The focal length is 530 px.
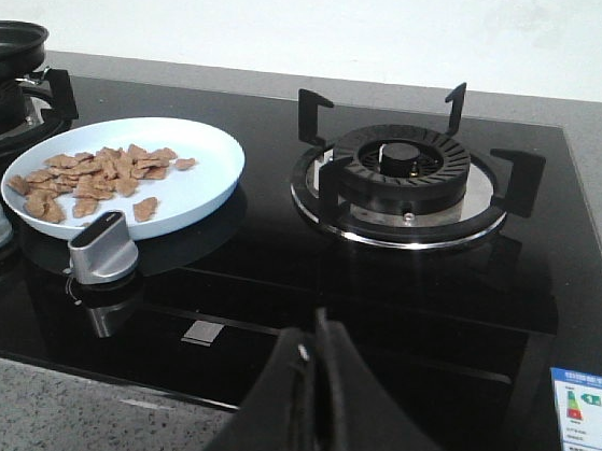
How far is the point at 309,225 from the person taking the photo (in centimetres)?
40.1

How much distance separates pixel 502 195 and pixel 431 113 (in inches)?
9.03

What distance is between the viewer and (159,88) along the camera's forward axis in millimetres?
647

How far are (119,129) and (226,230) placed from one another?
184mm

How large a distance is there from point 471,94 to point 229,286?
0.450m

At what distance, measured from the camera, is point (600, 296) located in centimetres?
33.8

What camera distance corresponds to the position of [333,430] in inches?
3.04

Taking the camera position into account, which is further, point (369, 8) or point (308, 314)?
point (369, 8)

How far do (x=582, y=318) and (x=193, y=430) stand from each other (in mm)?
234

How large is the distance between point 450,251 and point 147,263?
0.210 meters

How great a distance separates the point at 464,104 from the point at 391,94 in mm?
89

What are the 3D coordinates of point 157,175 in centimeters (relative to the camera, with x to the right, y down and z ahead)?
(-12.0, -4.2, 44.7)

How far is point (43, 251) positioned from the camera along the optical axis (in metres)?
0.371

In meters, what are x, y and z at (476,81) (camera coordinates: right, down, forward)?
(0.217, -0.179, 0.659)

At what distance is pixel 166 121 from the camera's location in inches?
19.99

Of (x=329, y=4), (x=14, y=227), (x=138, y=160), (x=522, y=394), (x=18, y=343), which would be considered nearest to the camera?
(x=522, y=394)

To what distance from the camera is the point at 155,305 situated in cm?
32.7

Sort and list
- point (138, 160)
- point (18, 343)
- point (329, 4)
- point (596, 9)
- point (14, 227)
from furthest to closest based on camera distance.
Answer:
point (329, 4) > point (596, 9) > point (138, 160) > point (14, 227) > point (18, 343)

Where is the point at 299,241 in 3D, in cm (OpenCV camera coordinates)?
(-0.1, 1.2, 38.4)

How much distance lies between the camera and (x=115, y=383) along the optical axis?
0.935 ft

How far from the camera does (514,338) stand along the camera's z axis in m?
0.307

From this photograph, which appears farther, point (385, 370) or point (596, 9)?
point (596, 9)

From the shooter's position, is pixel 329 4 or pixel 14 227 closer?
pixel 14 227
